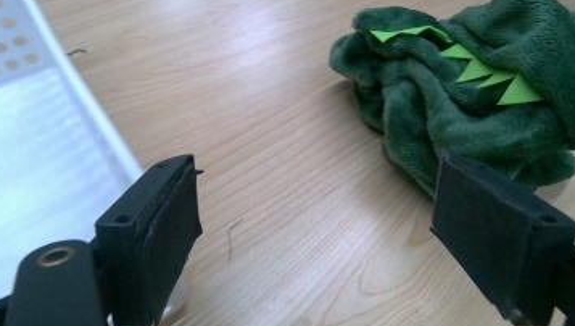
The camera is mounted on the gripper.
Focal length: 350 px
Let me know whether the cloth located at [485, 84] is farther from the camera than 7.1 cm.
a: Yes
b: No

a

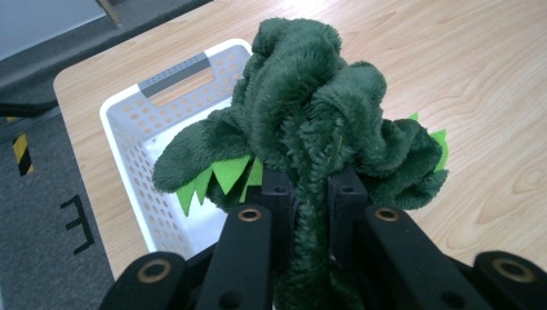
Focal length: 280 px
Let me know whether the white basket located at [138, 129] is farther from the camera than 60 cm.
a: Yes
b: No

b

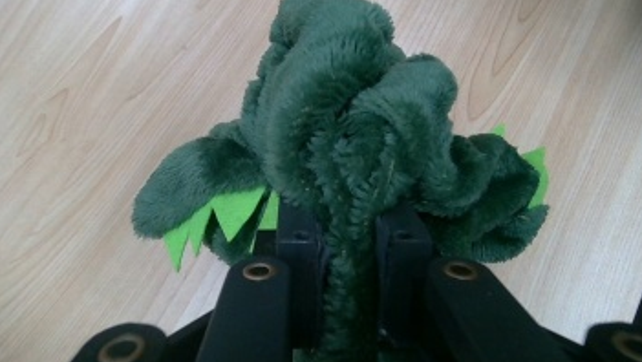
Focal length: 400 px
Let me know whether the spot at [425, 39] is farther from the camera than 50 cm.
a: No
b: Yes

a

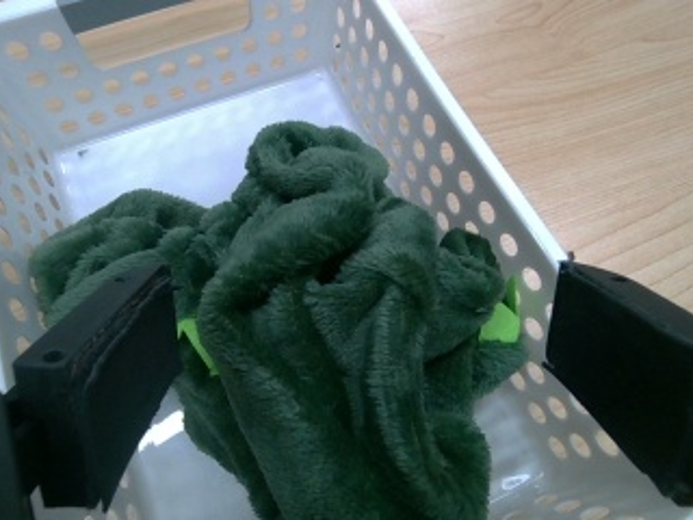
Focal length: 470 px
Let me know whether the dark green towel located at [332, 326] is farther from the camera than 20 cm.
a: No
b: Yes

a

